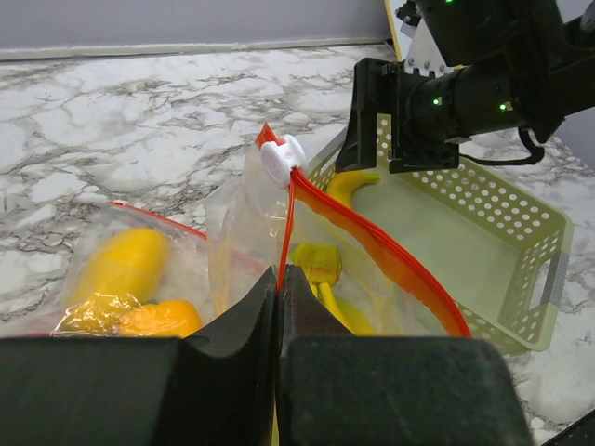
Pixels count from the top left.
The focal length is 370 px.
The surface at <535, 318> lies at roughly 14.4 inches from the camera.
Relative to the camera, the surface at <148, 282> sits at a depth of 13.0 inches.
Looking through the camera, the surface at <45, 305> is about 13.7 inches away.
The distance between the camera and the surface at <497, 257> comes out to 19.3 inches.
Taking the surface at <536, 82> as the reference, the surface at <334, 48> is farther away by 19.0 inches.
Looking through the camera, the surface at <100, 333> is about 11.4 inches away.
